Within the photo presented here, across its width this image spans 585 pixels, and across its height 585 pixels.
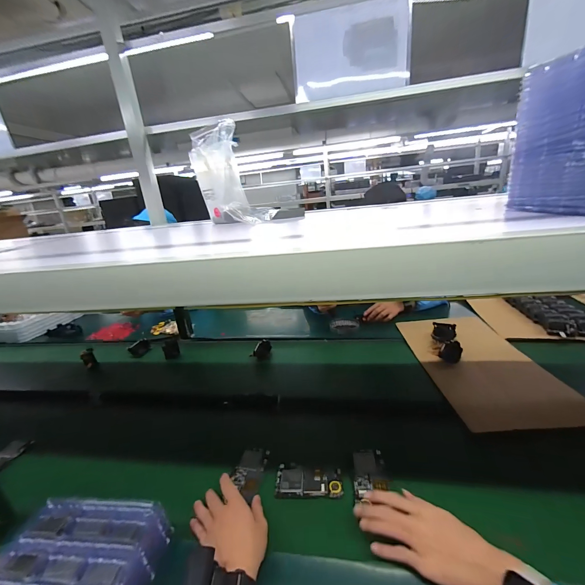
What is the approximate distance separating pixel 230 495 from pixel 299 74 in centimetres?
102.1

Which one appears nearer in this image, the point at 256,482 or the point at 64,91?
the point at 256,482

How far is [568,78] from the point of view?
0.299 metres

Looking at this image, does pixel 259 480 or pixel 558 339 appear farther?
pixel 558 339

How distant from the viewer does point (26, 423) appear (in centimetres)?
75.2

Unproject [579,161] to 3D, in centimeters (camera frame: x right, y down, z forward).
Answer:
(30.4, -13.8, 29.5)

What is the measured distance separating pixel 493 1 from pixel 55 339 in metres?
1.958

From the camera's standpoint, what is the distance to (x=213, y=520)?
0.452 meters

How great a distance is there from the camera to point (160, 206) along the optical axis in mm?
962

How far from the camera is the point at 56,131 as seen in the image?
112.0 cm

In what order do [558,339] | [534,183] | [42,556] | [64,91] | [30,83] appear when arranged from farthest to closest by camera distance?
1. [64,91]
2. [30,83]
3. [558,339]
4. [42,556]
5. [534,183]

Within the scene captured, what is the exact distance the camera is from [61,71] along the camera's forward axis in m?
1.075

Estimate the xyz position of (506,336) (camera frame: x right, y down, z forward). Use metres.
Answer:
(0.687, 0.142, 0.895)

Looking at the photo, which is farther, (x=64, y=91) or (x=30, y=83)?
(x=64, y=91)

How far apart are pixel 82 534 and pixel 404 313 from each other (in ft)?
3.607

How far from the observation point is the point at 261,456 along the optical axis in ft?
1.933

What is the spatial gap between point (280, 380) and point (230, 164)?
64.9 cm

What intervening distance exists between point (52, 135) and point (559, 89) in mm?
1543

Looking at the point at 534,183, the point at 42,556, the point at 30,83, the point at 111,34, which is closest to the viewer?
the point at 534,183

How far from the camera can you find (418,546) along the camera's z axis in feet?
1.265

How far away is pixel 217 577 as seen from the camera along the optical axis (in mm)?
344

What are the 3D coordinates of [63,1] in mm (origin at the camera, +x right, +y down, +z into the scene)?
(-1275, -1624, 1550)

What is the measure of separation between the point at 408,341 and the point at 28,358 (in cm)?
183.2
